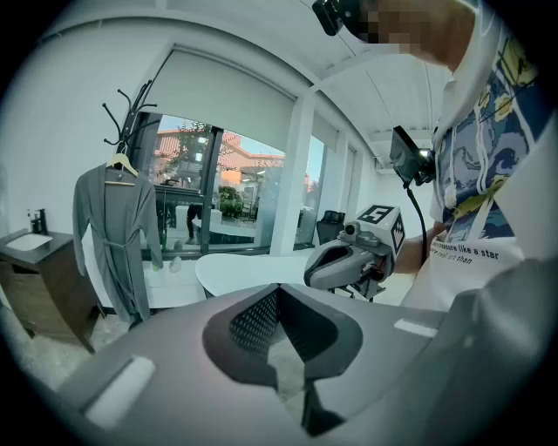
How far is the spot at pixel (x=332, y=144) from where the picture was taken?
6.4 ft
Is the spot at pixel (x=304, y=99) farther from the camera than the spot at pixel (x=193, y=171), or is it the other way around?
the spot at pixel (x=304, y=99)
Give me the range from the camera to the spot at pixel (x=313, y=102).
4.4 ft
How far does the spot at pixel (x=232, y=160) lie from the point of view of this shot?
4.1 ft
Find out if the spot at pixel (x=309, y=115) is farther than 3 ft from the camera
yes
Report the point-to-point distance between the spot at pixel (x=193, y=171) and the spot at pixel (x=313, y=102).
5.6 ft
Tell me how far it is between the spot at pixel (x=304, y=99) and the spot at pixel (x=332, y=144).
3.0 ft
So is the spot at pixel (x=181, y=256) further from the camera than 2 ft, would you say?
yes
